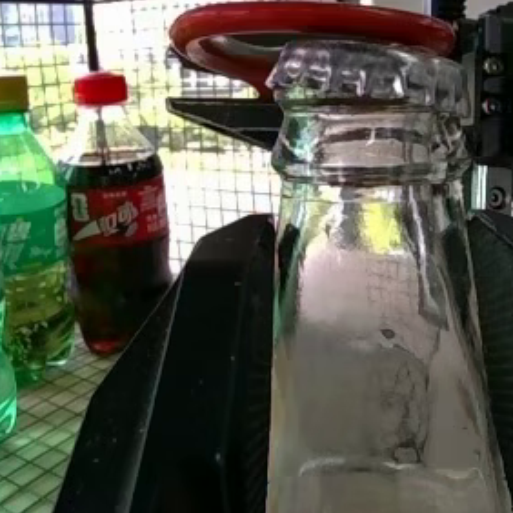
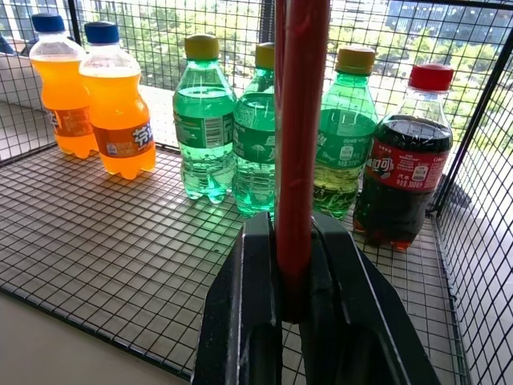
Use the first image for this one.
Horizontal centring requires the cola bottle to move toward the right.
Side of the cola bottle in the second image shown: right.
